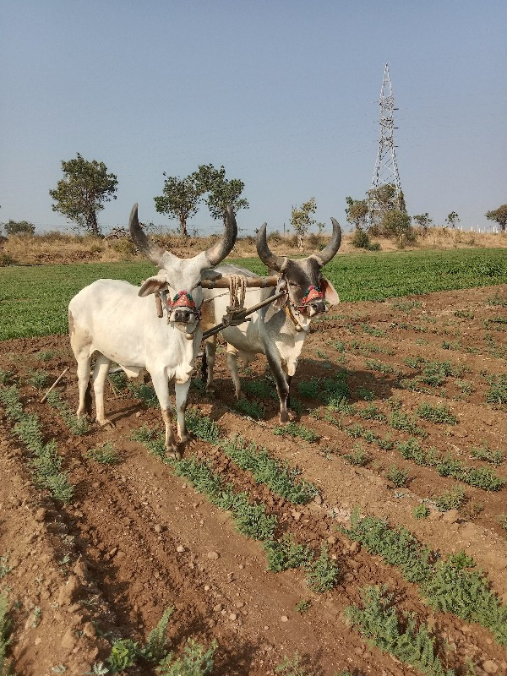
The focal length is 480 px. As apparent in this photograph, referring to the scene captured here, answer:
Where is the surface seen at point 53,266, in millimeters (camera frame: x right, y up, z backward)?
(-15669, 5598, -37594)

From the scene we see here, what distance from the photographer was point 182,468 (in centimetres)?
562

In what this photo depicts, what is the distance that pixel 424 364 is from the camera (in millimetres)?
9781

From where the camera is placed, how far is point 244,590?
396 cm

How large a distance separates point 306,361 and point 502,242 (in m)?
55.7

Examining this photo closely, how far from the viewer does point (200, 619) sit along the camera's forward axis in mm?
3641

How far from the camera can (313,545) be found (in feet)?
14.5

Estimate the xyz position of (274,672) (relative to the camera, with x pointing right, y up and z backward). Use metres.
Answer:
(0.14, -2.25, -3.22)

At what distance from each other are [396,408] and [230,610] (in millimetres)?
4632

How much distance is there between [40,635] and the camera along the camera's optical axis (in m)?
3.24

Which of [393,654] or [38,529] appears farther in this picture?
[38,529]

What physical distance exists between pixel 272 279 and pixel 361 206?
55.0m

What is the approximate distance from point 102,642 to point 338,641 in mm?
1654

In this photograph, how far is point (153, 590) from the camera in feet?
12.9

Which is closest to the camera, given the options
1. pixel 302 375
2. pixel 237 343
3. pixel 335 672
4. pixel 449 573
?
pixel 335 672

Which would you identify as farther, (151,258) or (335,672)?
(151,258)

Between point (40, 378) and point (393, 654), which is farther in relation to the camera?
point (40, 378)

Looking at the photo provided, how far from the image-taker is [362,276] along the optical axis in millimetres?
24562

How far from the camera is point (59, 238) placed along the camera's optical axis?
157 ft

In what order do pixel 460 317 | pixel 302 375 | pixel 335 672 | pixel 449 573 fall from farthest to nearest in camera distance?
pixel 460 317
pixel 302 375
pixel 449 573
pixel 335 672

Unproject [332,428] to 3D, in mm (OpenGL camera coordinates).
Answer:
(1133, -1303, -6879)

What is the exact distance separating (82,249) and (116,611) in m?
44.4

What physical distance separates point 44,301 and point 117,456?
14944mm
